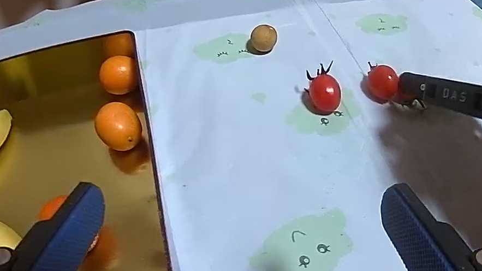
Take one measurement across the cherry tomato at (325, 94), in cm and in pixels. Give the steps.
Actual span ≈ 3.4 cm
Endpoints: (317, 73), (331, 111)
Span in the image = √((331 - 317)² + (111 - 73)²) = 40 px
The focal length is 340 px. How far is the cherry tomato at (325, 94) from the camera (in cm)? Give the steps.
Distance = focal length × actual span / span in the image = 340 × 3.4 / 40 = 28.9 cm
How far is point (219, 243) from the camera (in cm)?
19.8
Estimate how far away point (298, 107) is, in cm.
28.3
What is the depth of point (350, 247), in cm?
19.2
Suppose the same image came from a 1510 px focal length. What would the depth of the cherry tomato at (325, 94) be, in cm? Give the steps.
Distance = focal length × actual span / span in the image = 1510 × 3.4 / 40 = 128.3 cm
